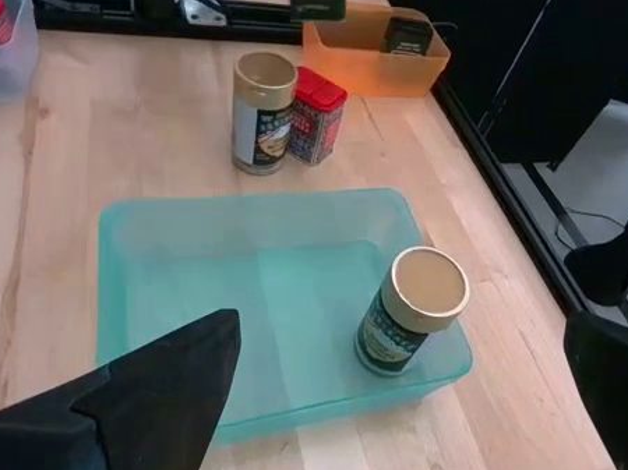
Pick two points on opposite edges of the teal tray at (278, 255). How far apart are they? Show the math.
Real size ≈ 18.6 cm
Edges: (276, 195), (287, 428)
Size in pixels = √((287 − 276)² + (428 − 195)²) = 233 px
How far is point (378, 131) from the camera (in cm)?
57.8
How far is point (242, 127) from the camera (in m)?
0.438
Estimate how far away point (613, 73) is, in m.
1.655
